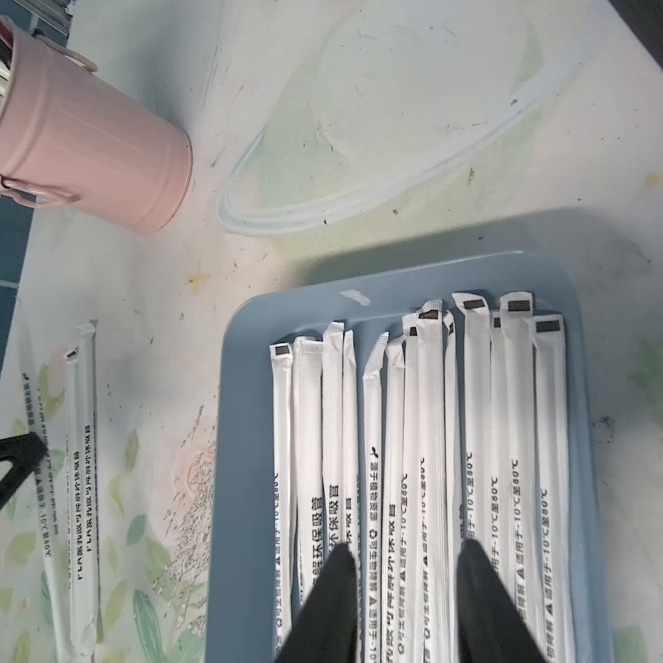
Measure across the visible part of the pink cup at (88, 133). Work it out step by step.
Real size ≈ 8.6 cm
Endpoints: (57, 206), (110, 85)
Size in pixels = √((110 − 57)² + (206 − 85)²) = 132 px
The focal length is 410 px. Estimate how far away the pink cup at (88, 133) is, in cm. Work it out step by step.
Depth = focal length × real size ÷ size in pixels = 410 × 8.6 ÷ 132 = 26.7 cm
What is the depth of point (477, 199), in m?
0.224
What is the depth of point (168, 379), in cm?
31.8
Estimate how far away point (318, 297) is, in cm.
22.3
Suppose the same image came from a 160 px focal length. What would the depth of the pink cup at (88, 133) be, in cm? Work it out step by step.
Depth = focal length × real size ÷ size in pixels = 160 × 8.6 ÷ 132 = 10.4 cm
